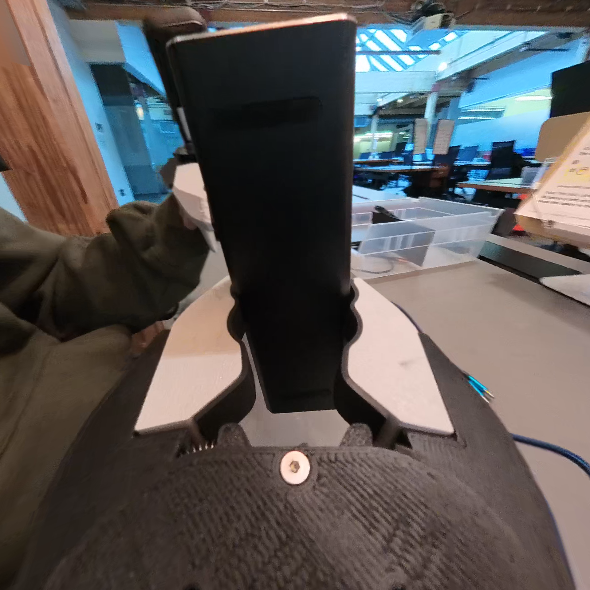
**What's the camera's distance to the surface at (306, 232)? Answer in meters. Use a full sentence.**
Measured from the camera, the surface at (306, 232) is 0.090 metres away.

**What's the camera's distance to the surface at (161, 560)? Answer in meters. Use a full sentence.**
Measured from the camera, the surface at (161, 560) is 0.039 metres away.

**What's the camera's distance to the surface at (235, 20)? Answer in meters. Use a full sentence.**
Measured from the camera, the surface at (235, 20) is 3.999 metres away.

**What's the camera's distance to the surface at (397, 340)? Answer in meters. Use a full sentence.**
Measured from the camera, the surface at (397, 340) is 0.086 metres away.

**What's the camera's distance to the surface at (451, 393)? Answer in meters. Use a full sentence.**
Measured from the camera, the surface at (451, 393) is 0.069 metres away.

